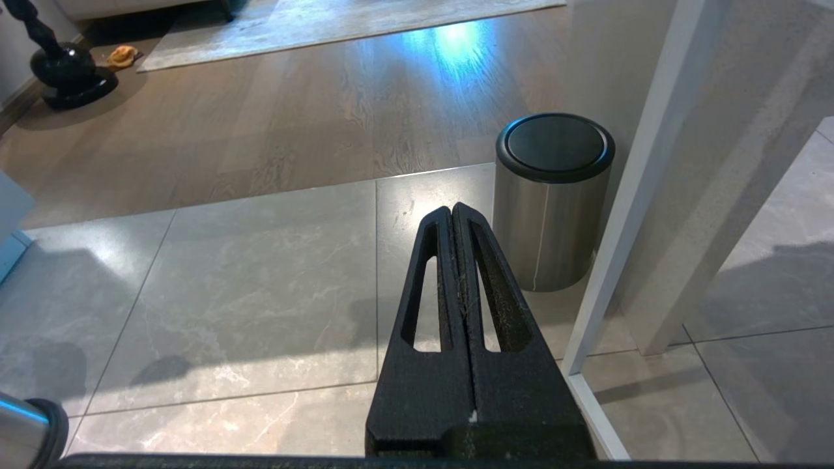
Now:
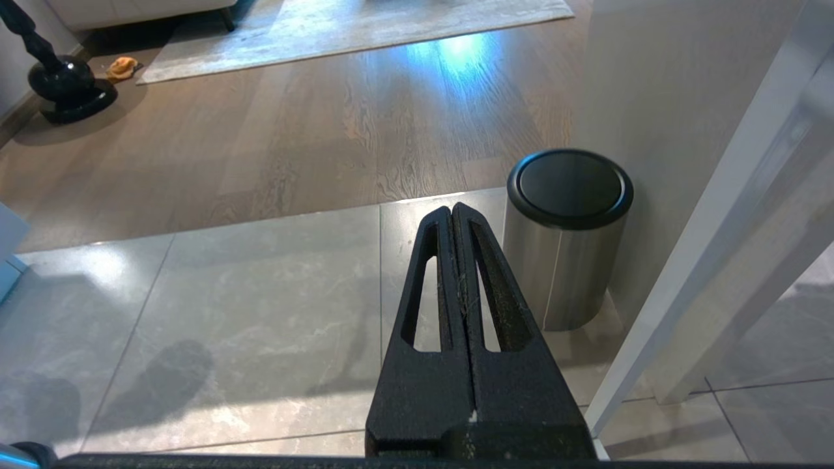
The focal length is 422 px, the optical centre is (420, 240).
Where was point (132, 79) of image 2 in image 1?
[132, 67]
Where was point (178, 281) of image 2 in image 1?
[180, 252]
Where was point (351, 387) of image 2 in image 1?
[348, 345]
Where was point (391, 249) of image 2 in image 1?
[386, 219]
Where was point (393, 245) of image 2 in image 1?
[389, 216]
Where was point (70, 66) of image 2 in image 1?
[72, 53]
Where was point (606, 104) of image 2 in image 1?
[591, 72]
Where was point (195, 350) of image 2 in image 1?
[197, 314]
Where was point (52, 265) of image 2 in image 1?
[56, 239]
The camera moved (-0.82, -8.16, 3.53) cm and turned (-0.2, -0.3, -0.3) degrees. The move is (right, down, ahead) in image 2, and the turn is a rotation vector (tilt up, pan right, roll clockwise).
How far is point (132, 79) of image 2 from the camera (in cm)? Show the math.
Same point in image 1: (132, 67)
Lens distortion: small
With the camera's turn undone = (132, 67) rotated by (0.2, 0.3, 0.3) degrees = (136, 64)
Disparity in y = 64 − 79 = -15 px
Pixels from centre = 64 − 240 = -176 px
Depth = (focal length × move down − pixels from centre × move ahead) ÷ disparity = (422 × (-8.16) − (-176) × 3.53) ÷ (-15) = (-3443.52 − (-621.28)) ÷ (-15) = -2822.24 ÷ (-15) = 188.1 cm
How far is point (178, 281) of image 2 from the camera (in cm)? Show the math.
Same point in image 1: (180, 252)
Lens distortion: small
With the camera's turn undone = (180, 252) rotated by (0.2, 0.3, 0.3) degrees = (183, 249)
Disparity in y = 249 − 281 = -32 px
Pixels from centre = 249 − 240 = 9 px
Depth = (focal length × move down − pixels from centre × move ahead) ÷ disparity = (422 × (-8.16) − 9 × 3.53) ÷ (-32) = (-3443.52 − 31.77) ÷ (-32) = -3475.29 ÷ (-32) = 108.6 cm
